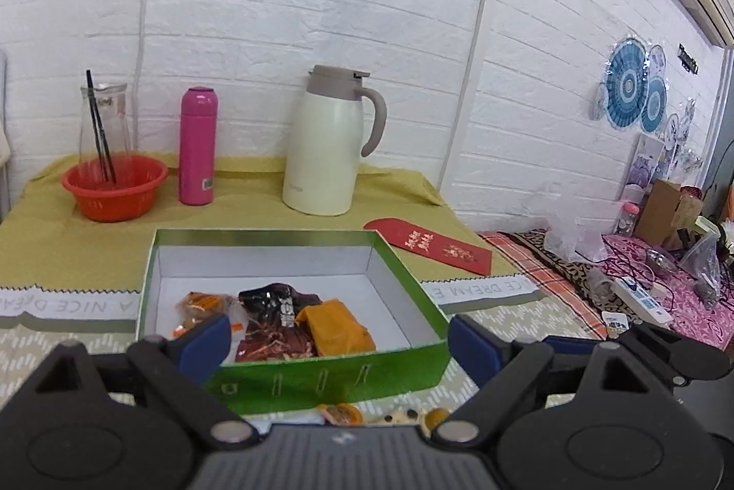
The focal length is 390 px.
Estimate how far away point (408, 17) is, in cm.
68.5
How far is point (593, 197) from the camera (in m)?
1.126
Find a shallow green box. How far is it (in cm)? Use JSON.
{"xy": [334, 379], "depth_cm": 29.8}
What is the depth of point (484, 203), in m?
0.966
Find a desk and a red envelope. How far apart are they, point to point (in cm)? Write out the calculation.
Desk: pixel (50, 253), depth ≈ 41.1 cm
Red envelope: pixel (430, 244), depth ≈ 64.6 cm
Offset in the image plane ≈ 54.6 cm
Depth offset = 64.6 - 41.1 = 23.5 cm
Total distance = √(offset in the image plane² + depth offset²) = √(54.6² + 23.5²) = 59.4 cm
